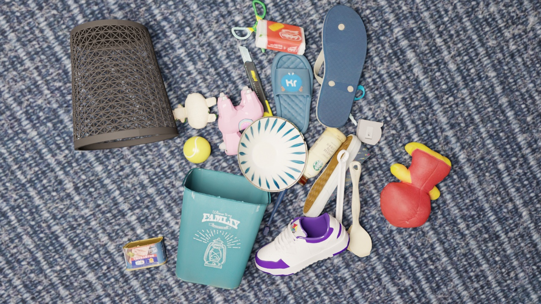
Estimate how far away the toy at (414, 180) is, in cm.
96.8
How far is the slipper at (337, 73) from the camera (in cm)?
94.3
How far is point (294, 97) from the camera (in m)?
0.913
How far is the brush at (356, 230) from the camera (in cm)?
94.6
